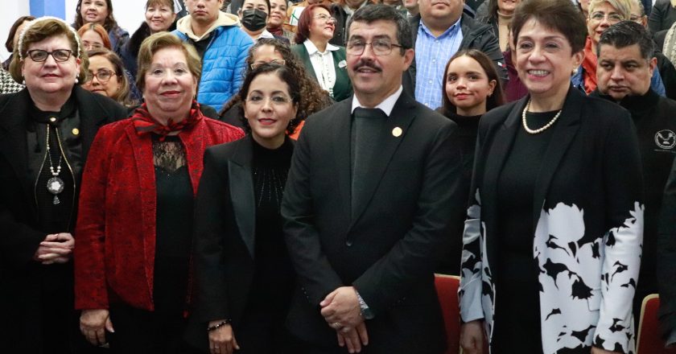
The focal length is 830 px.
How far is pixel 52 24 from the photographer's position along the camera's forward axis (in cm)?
384

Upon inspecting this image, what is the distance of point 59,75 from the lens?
3.79m

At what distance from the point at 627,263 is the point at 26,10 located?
7.10 meters

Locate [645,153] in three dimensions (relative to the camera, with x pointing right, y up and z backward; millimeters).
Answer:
(1393, 108, -3746)

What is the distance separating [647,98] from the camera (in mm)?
3850

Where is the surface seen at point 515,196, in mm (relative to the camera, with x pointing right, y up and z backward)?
(617, -69, -2873)

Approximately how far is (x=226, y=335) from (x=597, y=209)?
150 centimetres

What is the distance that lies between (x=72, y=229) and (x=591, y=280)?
2.28 m

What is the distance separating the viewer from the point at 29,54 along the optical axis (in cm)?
380

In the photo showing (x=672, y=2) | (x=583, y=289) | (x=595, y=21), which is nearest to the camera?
(x=583, y=289)

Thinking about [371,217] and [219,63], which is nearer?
[371,217]

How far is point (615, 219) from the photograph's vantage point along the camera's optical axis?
9.00ft

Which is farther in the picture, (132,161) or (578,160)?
(132,161)

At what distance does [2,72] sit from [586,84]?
3.55m

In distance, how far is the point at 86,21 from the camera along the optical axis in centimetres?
687

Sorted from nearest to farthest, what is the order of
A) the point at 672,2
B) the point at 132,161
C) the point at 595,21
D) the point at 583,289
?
1. the point at 583,289
2. the point at 132,161
3. the point at 595,21
4. the point at 672,2

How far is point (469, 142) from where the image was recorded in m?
4.08

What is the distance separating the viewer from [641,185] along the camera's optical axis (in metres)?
2.76

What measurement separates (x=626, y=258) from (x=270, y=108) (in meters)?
1.51

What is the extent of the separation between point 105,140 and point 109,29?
3.67 meters

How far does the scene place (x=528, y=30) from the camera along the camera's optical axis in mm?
2906

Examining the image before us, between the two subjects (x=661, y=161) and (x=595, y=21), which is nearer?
(x=661, y=161)

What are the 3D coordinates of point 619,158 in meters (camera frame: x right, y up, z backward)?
(0.94, 0.06, -2.75)
